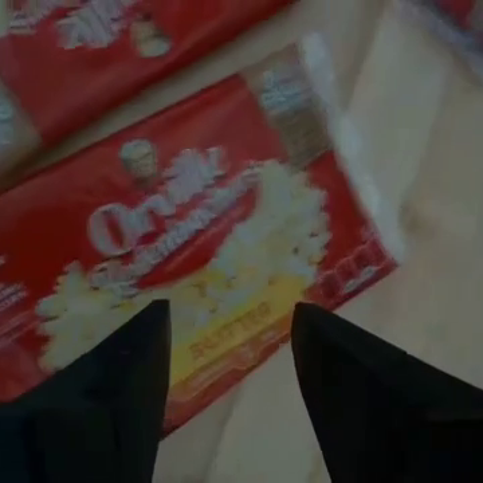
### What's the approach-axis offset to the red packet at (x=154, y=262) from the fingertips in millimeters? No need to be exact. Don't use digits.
forty-one millimetres

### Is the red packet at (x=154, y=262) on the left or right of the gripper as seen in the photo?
left

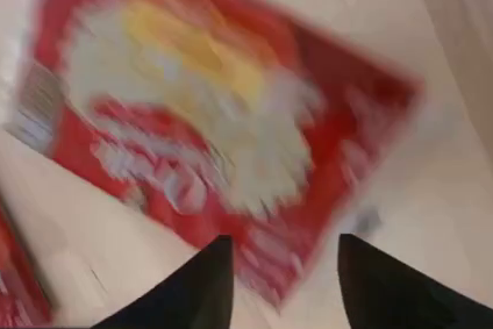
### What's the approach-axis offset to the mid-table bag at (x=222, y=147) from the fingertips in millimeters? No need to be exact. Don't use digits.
fifty-four millimetres

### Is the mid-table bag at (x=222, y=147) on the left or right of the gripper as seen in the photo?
left

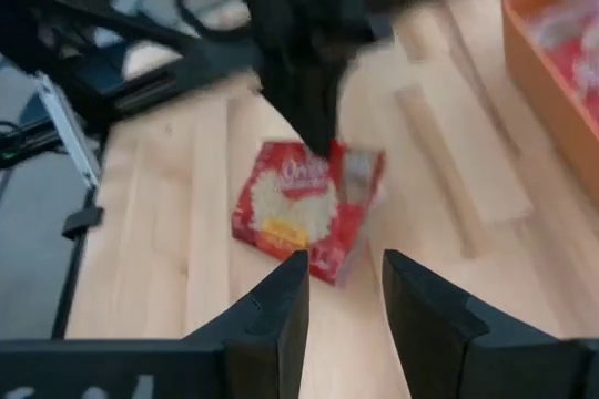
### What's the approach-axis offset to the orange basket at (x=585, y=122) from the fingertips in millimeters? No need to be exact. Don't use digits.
one hundred thirty-five millimetres

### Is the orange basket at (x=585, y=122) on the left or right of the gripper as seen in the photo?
right

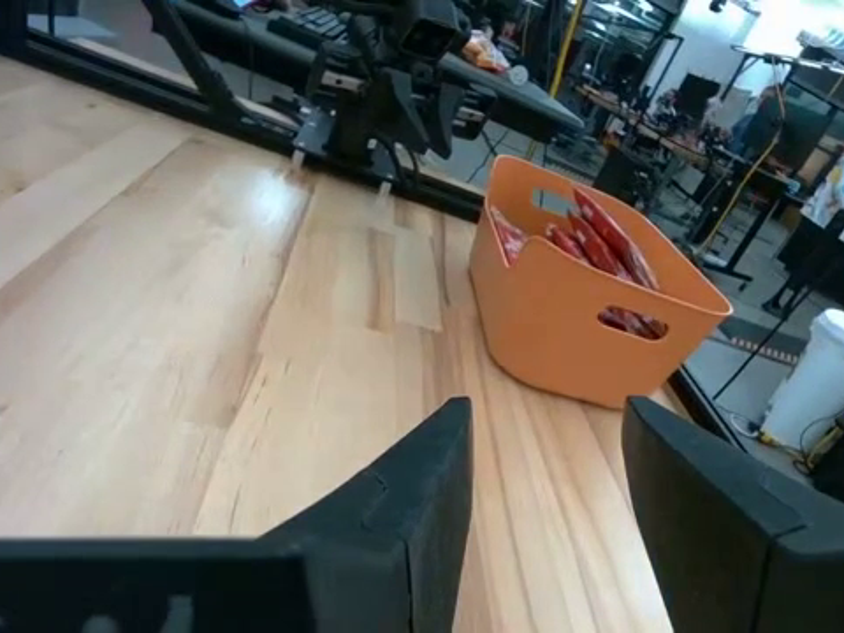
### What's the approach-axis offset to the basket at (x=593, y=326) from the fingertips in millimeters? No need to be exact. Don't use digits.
three hundred millimetres

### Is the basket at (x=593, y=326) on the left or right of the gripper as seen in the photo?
right

